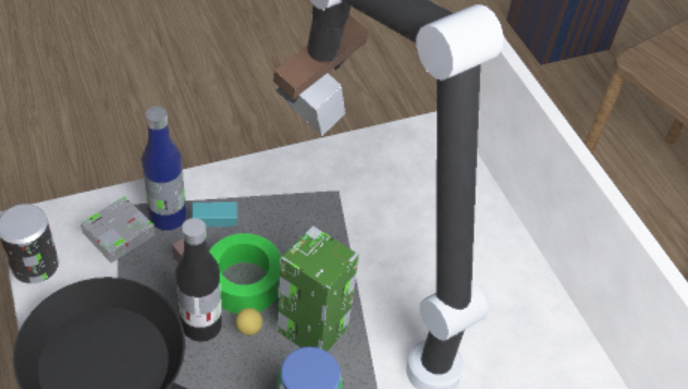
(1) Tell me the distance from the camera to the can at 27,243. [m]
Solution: around 1.25 meters
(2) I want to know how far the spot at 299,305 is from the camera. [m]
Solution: around 1.22 meters
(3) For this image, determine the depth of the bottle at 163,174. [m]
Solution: around 1.31 meters
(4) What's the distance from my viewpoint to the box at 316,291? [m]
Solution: around 1.17 meters
